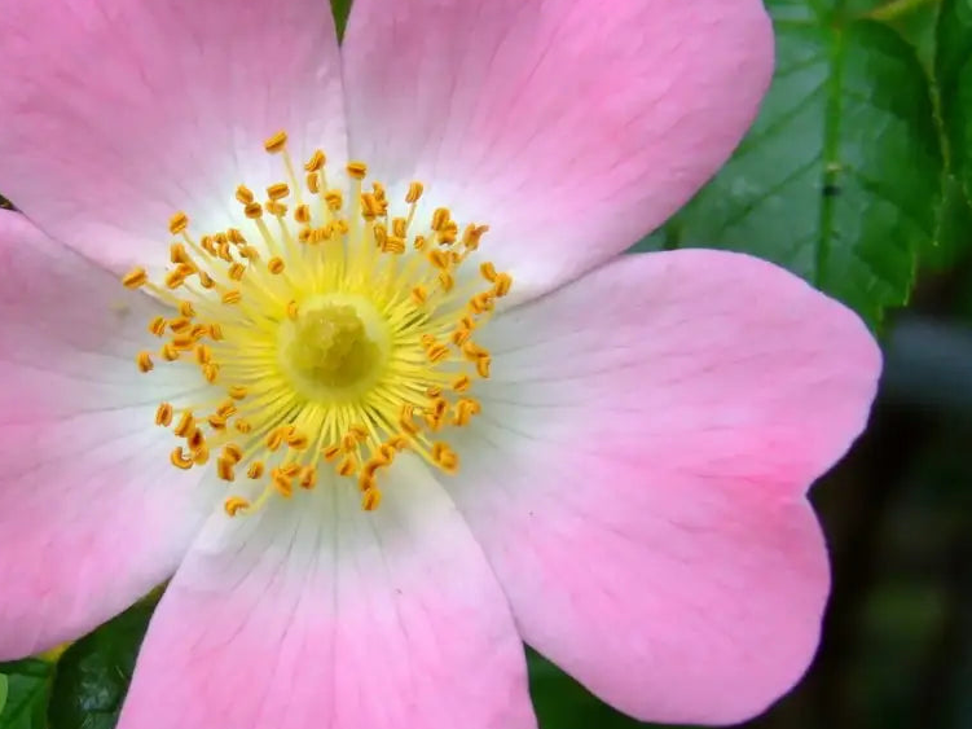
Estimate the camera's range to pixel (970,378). About 14.2 cm.
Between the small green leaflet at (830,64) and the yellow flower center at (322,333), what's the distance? About 2.8 cm.
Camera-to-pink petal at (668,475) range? About 9.7 cm.
